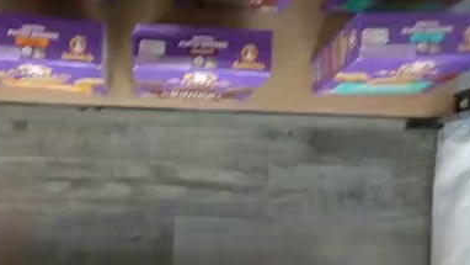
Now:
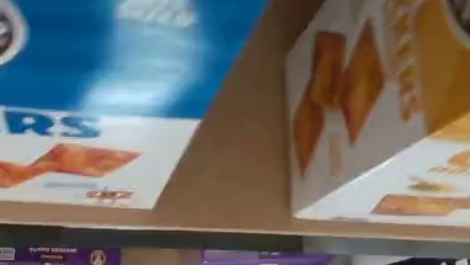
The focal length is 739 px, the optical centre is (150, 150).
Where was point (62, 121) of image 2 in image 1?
out of view
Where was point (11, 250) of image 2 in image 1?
[161, 44]
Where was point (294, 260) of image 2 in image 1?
[451, 58]
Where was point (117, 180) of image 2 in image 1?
out of view
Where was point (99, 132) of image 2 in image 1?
out of view
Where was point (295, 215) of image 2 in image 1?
out of view
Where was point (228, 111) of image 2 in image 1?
out of view
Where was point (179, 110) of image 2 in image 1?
out of view
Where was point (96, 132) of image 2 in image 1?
out of view
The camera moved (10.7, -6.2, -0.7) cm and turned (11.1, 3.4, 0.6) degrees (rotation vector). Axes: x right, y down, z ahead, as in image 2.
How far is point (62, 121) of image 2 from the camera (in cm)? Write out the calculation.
Same point in image 1: out of view, so can't triangulate
Estimated depth ≈ 19.2 cm
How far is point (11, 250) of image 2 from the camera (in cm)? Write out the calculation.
Same point in image 1: (161, 44)
Lens distortion: small
With the camera's turn undone = (161, 44) rotated by (-11.1, -3.4, -0.6) degrees = (117, 188)
Parallax in x = 117 - 11 = 106 px
Pixels from centre = 117 - 150 = -33 px
Depth = (focal length · move right - pixels from centre · move ahead) / parallax = (739 · 10.7 - (-33) · (-0.7)) / 106 = (7907.3 - 23.1) / 106 = 7884.2 / 106 = 74.4 cm
